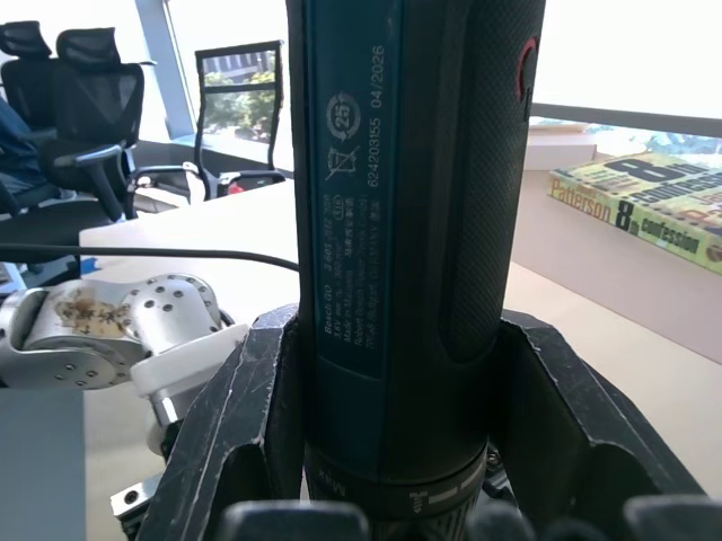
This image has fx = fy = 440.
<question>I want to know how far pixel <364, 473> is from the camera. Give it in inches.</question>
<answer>Approx. 3 inches</answer>
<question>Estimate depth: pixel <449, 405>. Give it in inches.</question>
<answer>Approx. 3 inches</answer>
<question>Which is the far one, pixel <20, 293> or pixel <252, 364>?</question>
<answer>Pixel <20, 293></answer>
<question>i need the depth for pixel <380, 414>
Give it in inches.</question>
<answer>Approx. 3 inches</answer>
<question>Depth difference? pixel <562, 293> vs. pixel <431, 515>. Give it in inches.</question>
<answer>Approx. 12 inches</answer>
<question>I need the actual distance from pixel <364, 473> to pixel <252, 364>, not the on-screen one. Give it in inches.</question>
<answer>Approx. 1 inch</answer>
